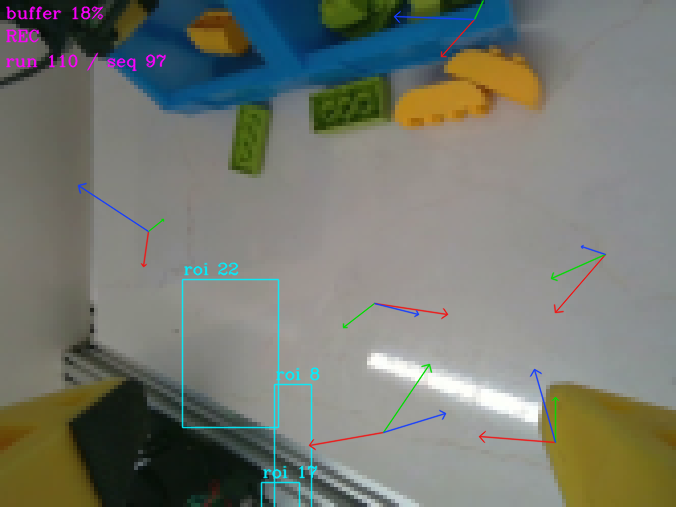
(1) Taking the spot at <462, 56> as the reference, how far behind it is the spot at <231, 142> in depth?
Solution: roughly 6.0 in
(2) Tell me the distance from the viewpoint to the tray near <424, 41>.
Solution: roughly 10.2 in
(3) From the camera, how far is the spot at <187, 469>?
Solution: roughly 18.0 in
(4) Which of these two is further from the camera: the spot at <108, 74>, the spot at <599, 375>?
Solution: the spot at <108, 74>
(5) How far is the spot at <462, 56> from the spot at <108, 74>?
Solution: roughly 17.9 in
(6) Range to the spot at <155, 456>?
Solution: roughly 19.2 in
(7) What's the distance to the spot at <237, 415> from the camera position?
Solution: roughly 18.1 in
